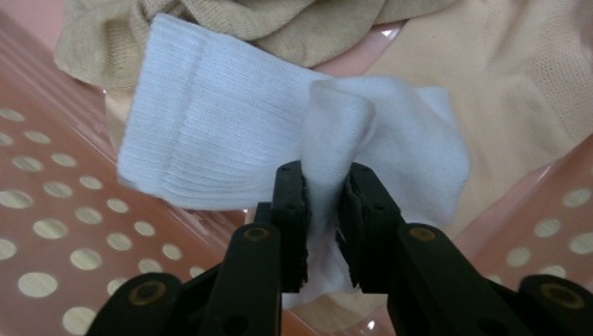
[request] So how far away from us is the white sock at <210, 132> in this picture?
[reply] About 111 mm
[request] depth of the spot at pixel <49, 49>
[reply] About 145 mm
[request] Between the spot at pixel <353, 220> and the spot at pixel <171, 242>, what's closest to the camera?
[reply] The spot at pixel <353, 220>
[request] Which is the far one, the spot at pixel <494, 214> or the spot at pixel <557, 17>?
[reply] The spot at pixel <494, 214>
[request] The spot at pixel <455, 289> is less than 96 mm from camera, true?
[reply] Yes
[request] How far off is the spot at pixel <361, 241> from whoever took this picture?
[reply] About 74 mm
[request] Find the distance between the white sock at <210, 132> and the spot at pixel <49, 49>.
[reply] About 104 mm
